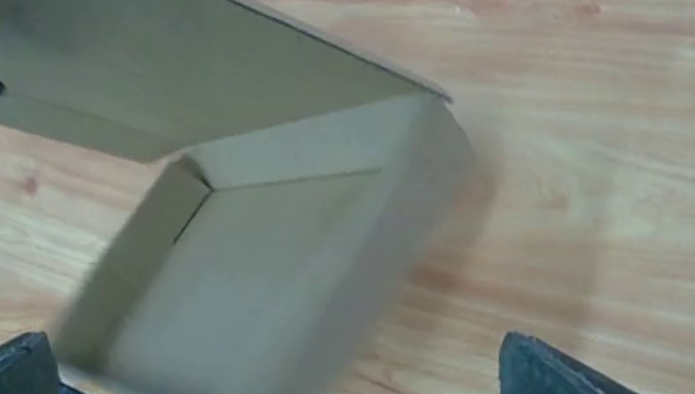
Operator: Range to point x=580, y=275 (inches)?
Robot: 13.0
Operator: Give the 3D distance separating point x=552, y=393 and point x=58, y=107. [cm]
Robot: 26.6
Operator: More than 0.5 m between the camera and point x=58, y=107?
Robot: no
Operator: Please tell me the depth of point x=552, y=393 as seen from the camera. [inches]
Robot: 4.7
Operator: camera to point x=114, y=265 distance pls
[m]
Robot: 0.391
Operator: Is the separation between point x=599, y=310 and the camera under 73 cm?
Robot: yes
